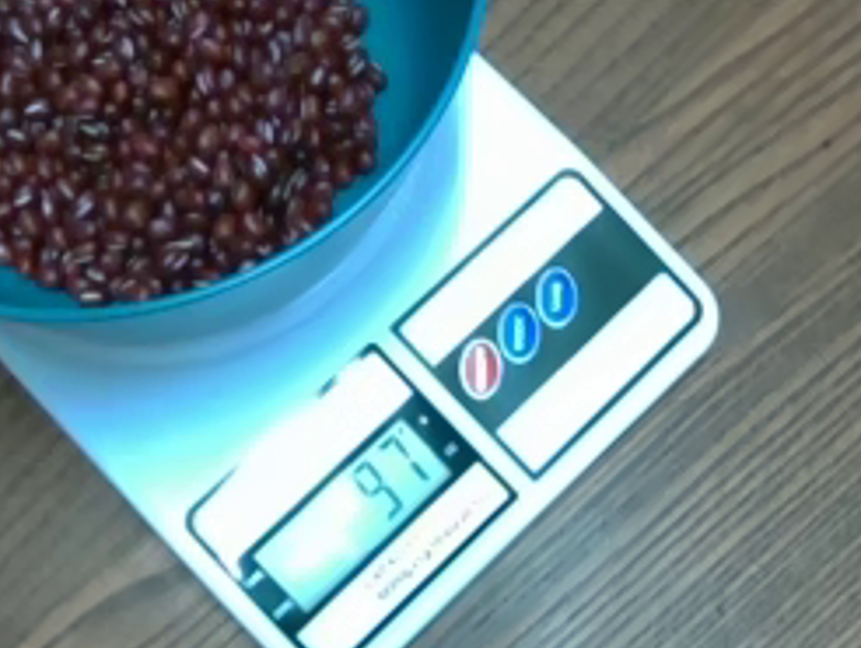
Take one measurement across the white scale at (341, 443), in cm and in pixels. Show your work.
Real size ≈ 15.2 cm
Edges: (148, 520), (557, 133)
Size in the image = √((557 − 148)² + (520 − 133)²) = 563 px
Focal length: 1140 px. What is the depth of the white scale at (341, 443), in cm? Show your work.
Depth = focal length × real size ÷ size in the image = 1140 × 15.2 ÷ 563 = 30.8 cm
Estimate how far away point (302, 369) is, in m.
0.298
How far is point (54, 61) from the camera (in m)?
0.282
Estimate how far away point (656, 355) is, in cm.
30.8
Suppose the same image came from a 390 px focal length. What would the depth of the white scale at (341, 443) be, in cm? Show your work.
Depth = focal length × real size ÷ size in the image = 390 × 15.2 ÷ 563 = 10.5 cm
